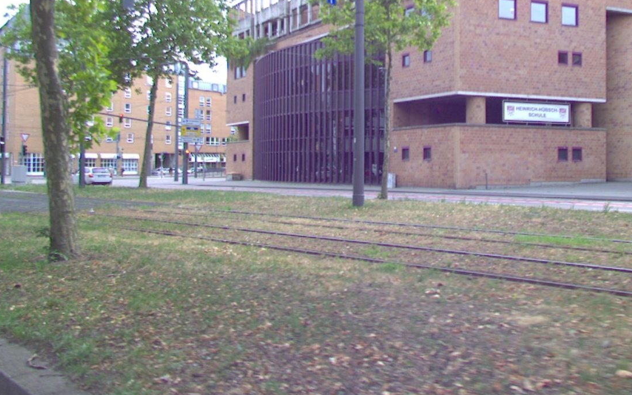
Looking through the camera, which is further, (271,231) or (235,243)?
(271,231)

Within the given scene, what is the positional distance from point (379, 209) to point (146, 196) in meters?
14.0

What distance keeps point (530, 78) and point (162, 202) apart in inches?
1007

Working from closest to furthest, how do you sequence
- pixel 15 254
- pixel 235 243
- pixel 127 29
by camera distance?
pixel 15 254 → pixel 235 243 → pixel 127 29

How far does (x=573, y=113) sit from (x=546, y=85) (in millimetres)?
3599

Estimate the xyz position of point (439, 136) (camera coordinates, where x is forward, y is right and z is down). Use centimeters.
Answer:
(3771, 829, -393)

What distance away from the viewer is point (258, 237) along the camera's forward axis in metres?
12.1

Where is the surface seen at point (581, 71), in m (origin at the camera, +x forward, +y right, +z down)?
(38.42, 18.82, -8.62)

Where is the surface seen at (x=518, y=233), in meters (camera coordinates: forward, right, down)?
(11.70, 4.24, 0.74)

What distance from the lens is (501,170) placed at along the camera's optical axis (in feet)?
122

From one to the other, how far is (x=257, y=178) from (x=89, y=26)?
21.9 metres

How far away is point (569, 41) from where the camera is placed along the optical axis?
125 feet

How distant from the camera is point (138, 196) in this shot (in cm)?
2815

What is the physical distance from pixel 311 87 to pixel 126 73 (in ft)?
56.0

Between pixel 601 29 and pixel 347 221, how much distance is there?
33.1 m

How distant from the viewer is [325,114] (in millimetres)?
46640

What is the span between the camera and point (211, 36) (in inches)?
1177

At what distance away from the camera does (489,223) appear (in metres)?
13.4

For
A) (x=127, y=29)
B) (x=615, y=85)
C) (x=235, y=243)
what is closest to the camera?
(x=235, y=243)

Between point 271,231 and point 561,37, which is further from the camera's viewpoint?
point 561,37

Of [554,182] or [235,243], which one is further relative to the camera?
[554,182]

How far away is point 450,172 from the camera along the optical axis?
3691 cm

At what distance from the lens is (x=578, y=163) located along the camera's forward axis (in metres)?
38.7
